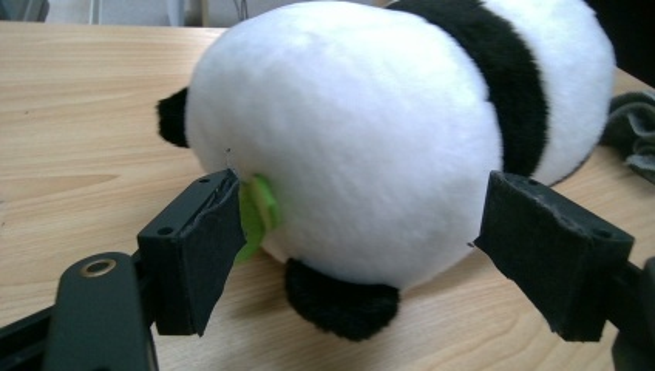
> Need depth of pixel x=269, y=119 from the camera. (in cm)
11.7 cm.
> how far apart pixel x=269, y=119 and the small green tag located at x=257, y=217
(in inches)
1.4 in.
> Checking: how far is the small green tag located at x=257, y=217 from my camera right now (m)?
0.118 m.
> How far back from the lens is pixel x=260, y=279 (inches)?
6.5 in.
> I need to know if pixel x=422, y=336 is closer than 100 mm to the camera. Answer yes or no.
No.
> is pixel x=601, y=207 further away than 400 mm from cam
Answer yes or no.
No.
